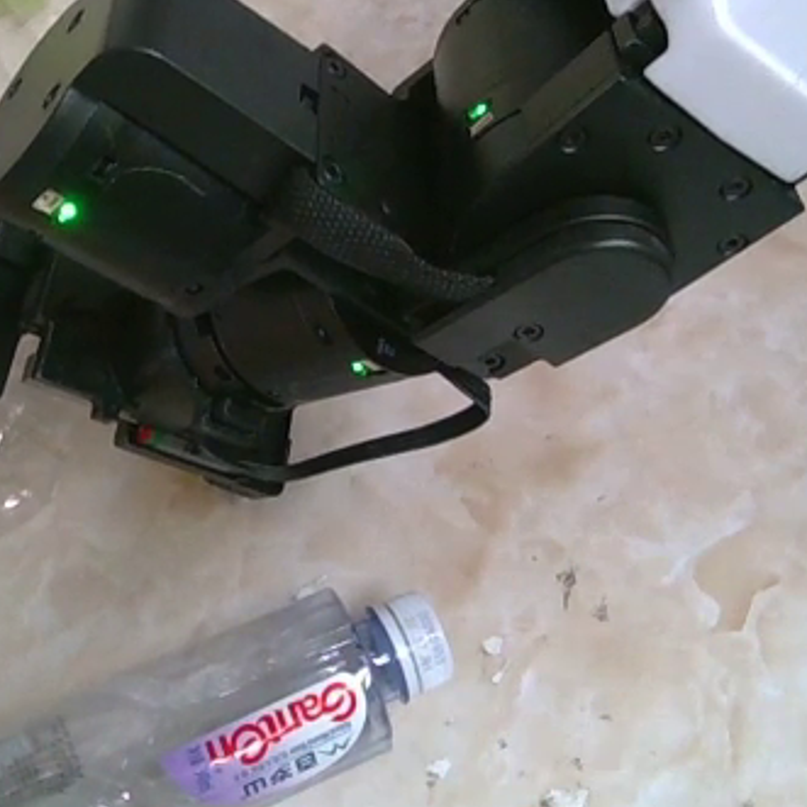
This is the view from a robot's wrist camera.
Q: For a viewer looking at a mirror reflection of this photo, which item sits on the left-hand side, the white cap near column 423, row 654 or the purple label near column 284, row 744?
A: The white cap
Q: If a zoomed-in crop is centered on the white cap near column 423, row 654 and I want it on the purple label near column 284, row 744 instead, which way do I slide the crop, left or right?
A: Left
